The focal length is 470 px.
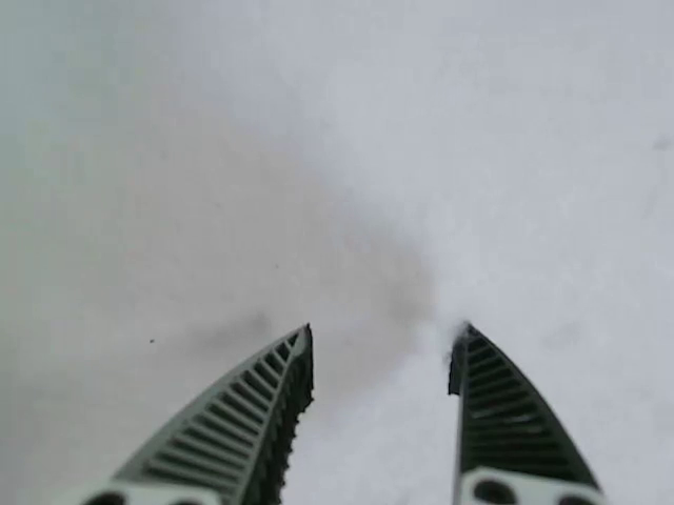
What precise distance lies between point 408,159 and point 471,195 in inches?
0.85

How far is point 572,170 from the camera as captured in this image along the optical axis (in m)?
0.143

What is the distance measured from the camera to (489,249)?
14.1cm

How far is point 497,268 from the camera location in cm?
14.1

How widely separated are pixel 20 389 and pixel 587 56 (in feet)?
0.616

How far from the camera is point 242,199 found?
5.26 inches

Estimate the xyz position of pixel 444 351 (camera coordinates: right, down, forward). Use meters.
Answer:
(0.032, 0.029, 0.140)

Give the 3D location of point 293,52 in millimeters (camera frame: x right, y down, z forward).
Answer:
(-12, -56, 134)

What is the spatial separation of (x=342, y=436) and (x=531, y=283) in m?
0.072

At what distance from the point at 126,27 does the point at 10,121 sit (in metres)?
0.040

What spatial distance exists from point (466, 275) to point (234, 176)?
7.3 cm

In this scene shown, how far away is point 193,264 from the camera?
13.3 centimetres

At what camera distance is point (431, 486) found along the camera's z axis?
140mm

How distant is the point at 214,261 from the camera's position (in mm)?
133

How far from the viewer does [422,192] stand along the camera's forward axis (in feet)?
0.455

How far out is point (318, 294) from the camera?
136mm

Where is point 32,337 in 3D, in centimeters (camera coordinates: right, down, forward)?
(-8.3, 2.3, 12.9)

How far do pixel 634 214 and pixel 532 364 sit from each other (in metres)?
0.055
